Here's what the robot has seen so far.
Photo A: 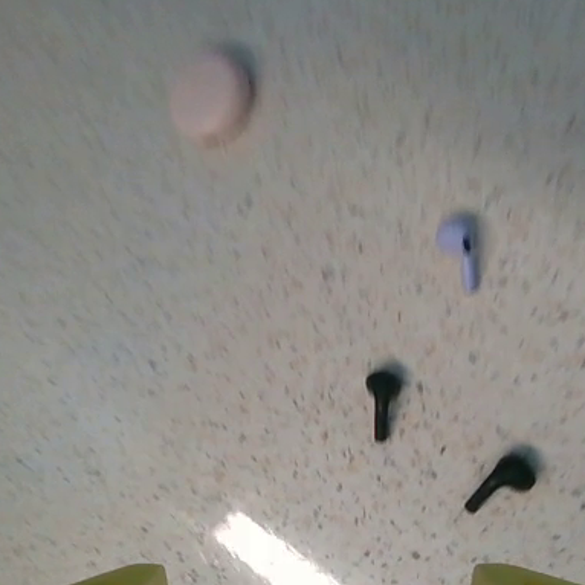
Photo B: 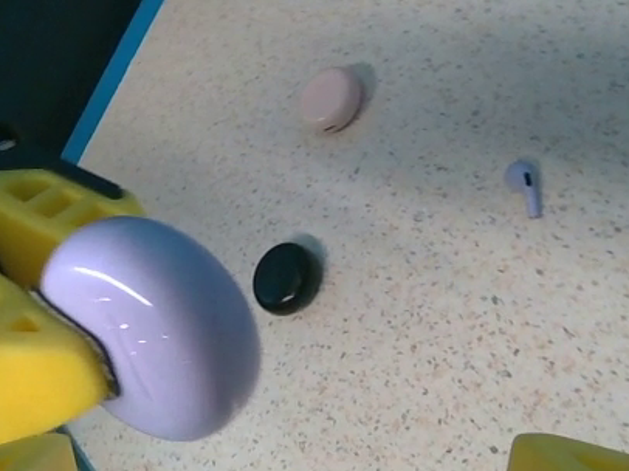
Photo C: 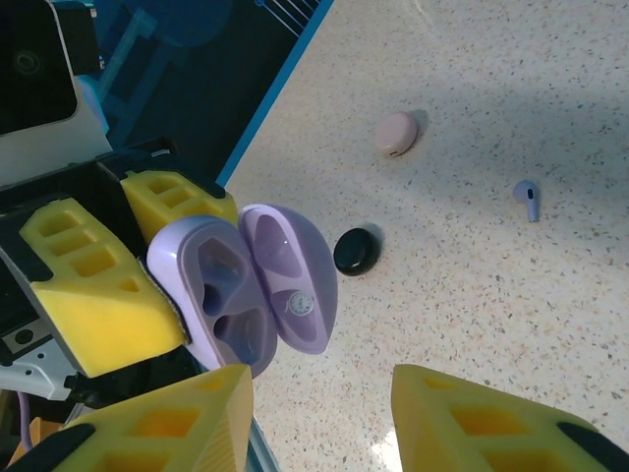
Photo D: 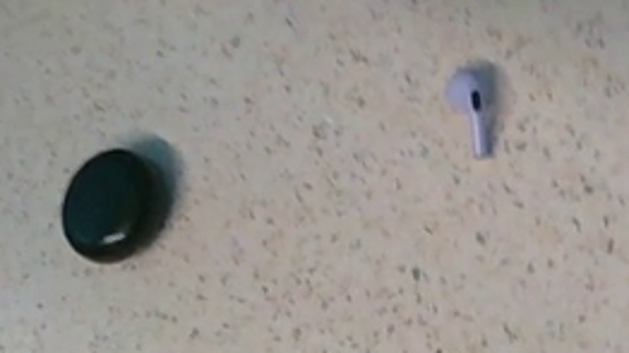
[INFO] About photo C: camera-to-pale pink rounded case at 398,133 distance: 39.2 cm
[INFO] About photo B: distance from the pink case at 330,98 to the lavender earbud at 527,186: 16.1 cm
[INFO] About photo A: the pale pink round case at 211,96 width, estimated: 4.8 cm
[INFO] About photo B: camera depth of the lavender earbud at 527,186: 31.4 cm
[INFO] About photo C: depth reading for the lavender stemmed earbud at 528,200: 27.7 cm
